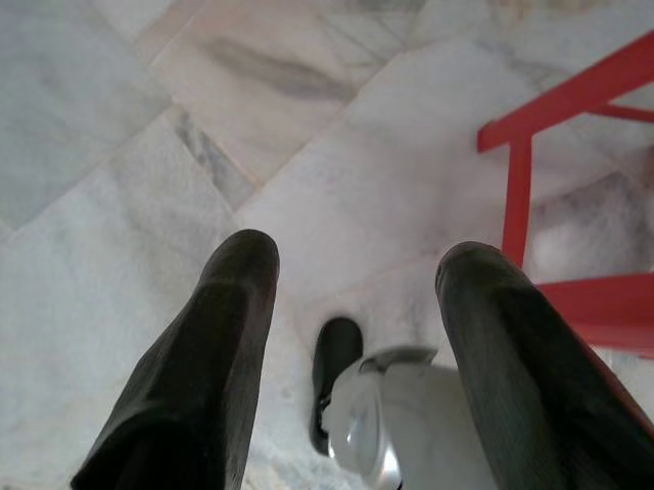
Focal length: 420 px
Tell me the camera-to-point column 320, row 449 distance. 59.8 cm
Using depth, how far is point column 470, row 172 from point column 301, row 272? 30.7 cm
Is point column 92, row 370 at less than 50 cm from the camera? Nope
